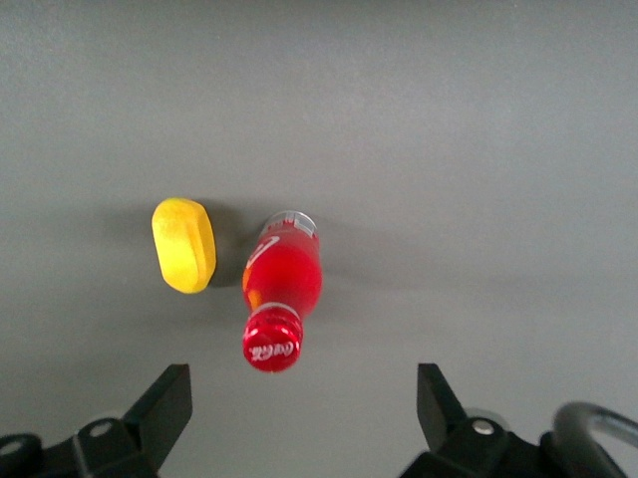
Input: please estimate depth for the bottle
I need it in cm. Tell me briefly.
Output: Somewhere near 20.5 centimetres.
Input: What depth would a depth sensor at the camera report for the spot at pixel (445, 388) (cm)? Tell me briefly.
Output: It's roughly 11.5 centimetres from the lens.
